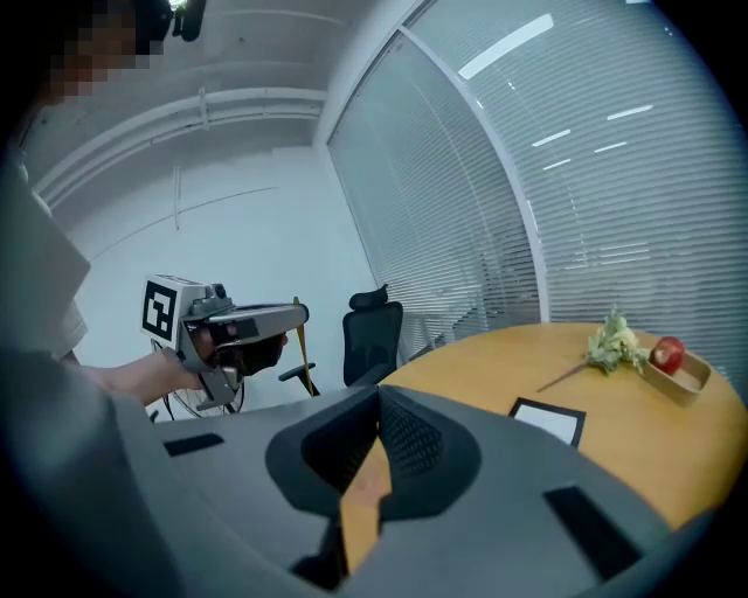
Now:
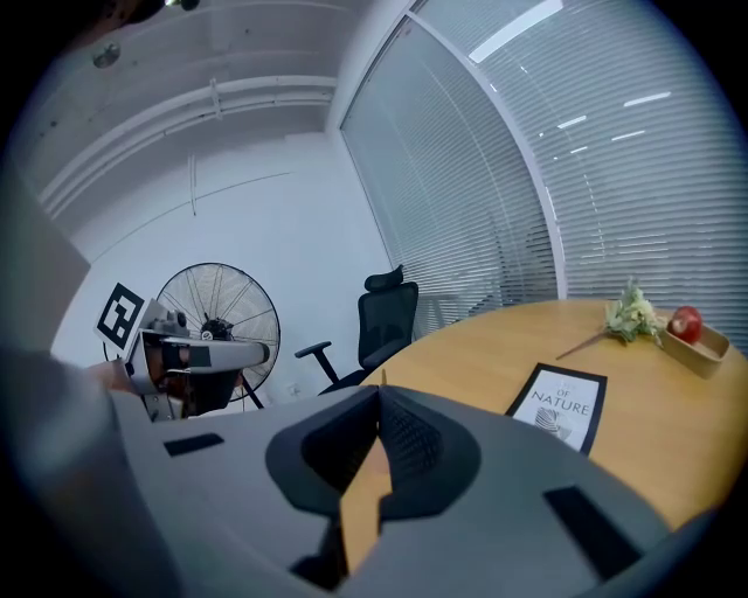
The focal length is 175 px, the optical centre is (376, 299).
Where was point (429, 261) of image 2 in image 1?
[413, 277]
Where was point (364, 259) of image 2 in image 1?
[347, 277]
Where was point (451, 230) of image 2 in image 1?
[435, 249]
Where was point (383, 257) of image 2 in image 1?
[368, 274]
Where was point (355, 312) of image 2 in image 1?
[340, 331]
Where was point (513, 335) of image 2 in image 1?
[498, 361]
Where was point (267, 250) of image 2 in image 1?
[249, 267]
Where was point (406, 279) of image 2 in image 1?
[390, 298]
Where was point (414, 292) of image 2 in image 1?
[398, 311]
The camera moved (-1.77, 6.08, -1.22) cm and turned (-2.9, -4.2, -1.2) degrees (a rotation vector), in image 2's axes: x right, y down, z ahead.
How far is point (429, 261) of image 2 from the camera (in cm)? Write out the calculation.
Match in image 1: (413, 277)
Lens distortion: small
With the camera's turn undone = (413, 277) rotated by (2.9, 4.2, 1.2) degrees = (428, 268)
Disparity in y = 268 − 261 = 7 px, too small to triangulate
Depth ≈ 104.4 cm
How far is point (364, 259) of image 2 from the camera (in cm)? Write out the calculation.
Match in image 1: (347, 277)
Lens distortion: small
With the camera's turn undone = (347, 277) rotated by (2.9, 4.2, 1.2) degrees = (360, 268)
Disparity in y = 268 − 259 = 9 px, too small to triangulate
Depth ≈ 147.1 cm
